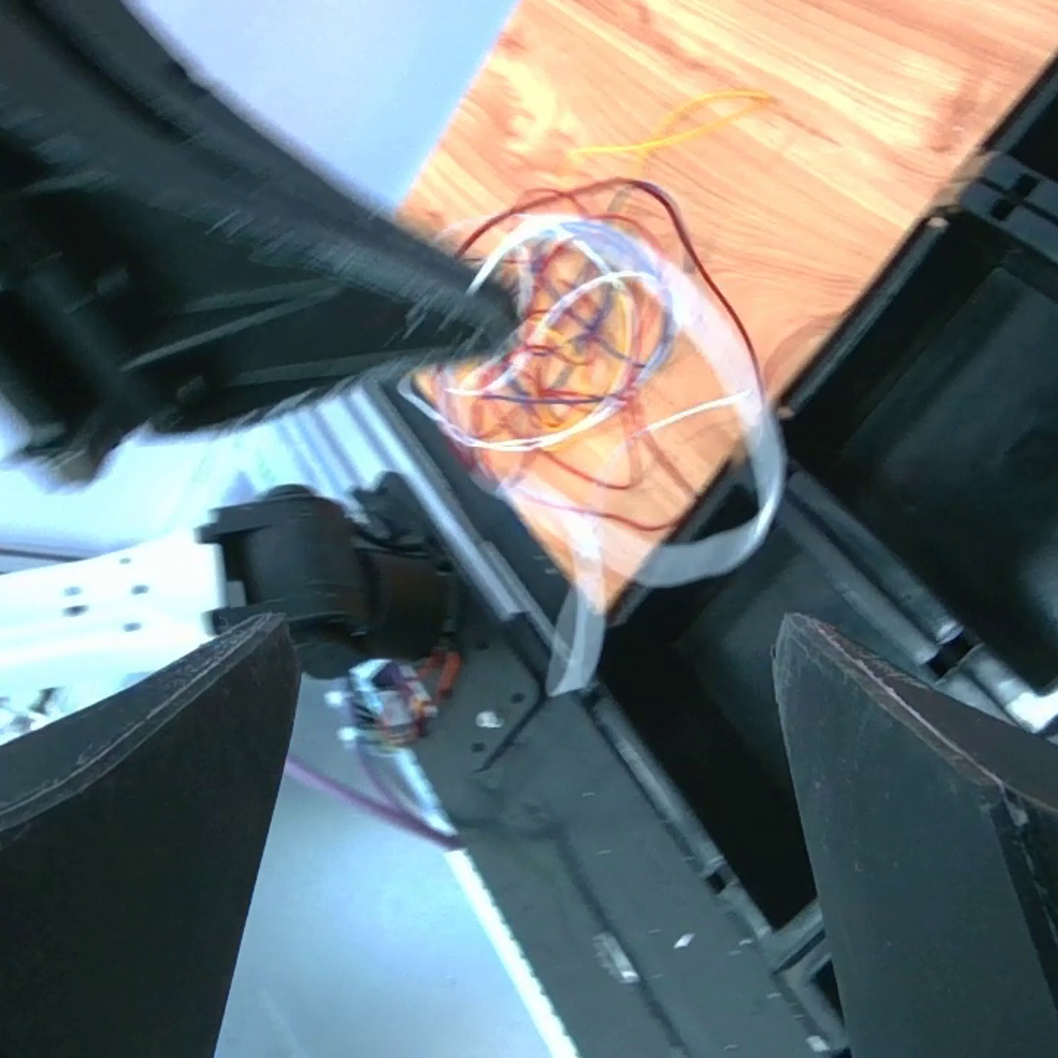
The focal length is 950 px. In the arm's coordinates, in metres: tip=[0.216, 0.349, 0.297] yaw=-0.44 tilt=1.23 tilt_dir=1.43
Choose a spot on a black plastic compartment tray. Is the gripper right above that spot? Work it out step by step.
Black plastic compartment tray: pixel (1054, 431)
Spot straight below the gripper: (1021, 698)
Error right in the picture: about 0.024 m
Error up in the picture: about 0.099 m
Picture right, in the arm's axes = (cos(yaw), sin(yaw)) = (cos(-0.44), sin(-0.44)) = (0.905, -0.426)
Picture up, in the arm's axes = (-sin(yaw), cos(yaw)) = (0.426, 0.905)
Move = error right * picture right + error up * picture up = 0.024 * (0.905, -0.426) + 0.099 * (0.426, 0.905) = (0.064, 0.079) m
Goal = tip + move = (0.216, 0.349) + (0.064, 0.079) = (0.280, 0.428) m
Distance to move = sqrt(0.064^2 + 0.079^2) = 0.102 m
Lined up (within 0.02 m)? 0.102 >= 0.02, so no
